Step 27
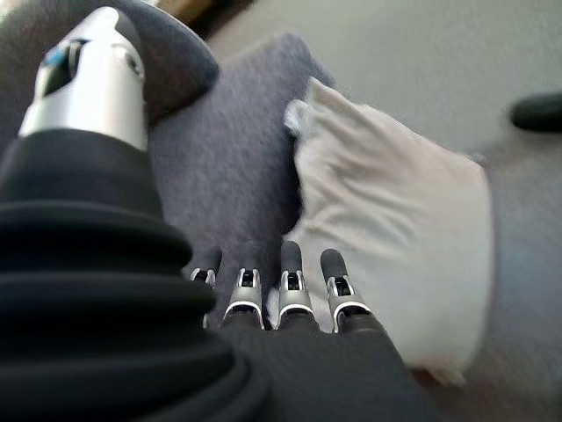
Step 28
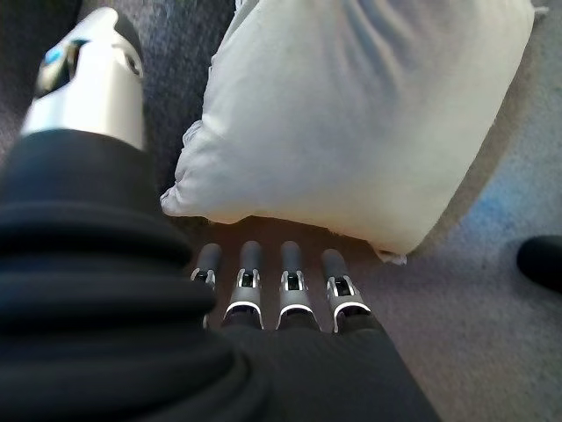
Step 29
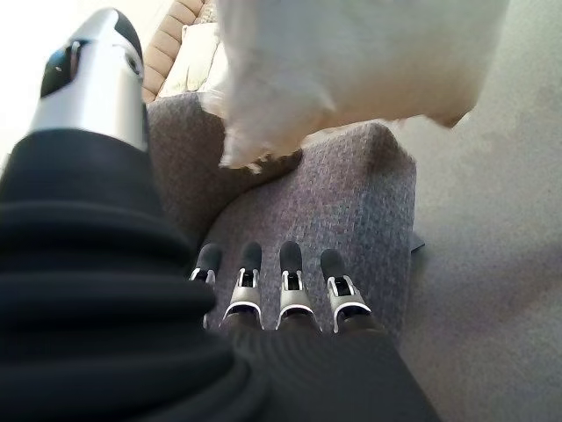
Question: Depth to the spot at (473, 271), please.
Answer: 58.4 centimetres

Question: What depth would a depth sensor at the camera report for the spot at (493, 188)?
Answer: 61.9 centimetres

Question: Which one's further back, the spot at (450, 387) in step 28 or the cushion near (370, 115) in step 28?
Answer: the spot at (450, 387) in step 28

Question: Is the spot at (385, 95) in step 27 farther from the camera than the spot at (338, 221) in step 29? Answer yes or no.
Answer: yes

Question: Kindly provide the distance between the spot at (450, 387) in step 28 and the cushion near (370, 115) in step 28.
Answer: 39.0 centimetres

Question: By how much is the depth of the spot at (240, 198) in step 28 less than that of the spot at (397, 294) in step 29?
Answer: 11.0 centimetres

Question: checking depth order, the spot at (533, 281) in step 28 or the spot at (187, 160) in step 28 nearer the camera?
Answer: the spot at (187, 160) in step 28

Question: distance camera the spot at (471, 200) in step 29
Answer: 64.7 centimetres

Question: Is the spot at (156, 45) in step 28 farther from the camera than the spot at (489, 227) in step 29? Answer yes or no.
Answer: no

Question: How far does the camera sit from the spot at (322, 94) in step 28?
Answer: 25.9 centimetres

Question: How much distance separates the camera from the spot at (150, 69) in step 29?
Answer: 208.6 centimetres

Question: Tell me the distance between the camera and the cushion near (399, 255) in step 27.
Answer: 33.0 centimetres

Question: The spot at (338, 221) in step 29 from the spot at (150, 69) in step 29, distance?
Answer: 215.9 centimetres

